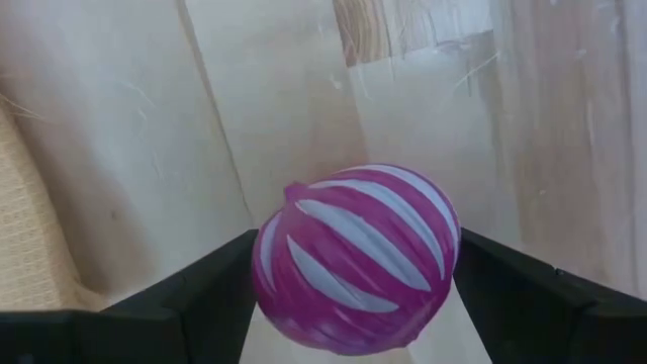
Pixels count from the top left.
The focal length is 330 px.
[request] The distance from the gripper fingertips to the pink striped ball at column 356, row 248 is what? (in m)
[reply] About 0.037 m.
